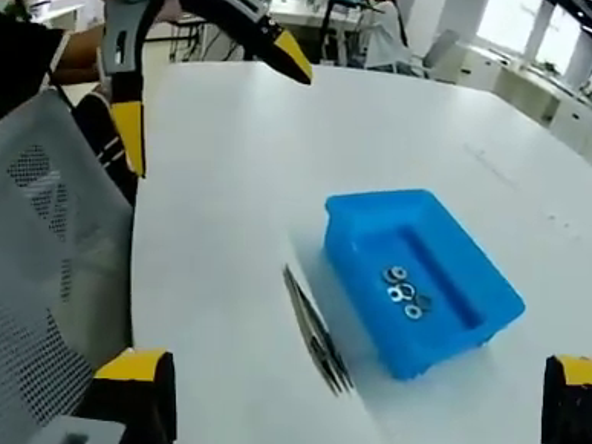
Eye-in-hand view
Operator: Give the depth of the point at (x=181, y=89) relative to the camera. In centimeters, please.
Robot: approx. 58.4 centimeters
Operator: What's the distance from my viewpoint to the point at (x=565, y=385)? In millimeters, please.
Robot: approx. 62 millimeters
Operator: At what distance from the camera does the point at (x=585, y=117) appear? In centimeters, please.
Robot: approx. 167.8 centimeters
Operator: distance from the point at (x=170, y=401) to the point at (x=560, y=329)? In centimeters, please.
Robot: approx. 37.0 centimeters
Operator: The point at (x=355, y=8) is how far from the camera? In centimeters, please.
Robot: approx. 173.2 centimeters
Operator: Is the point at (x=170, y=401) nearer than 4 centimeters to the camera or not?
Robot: no
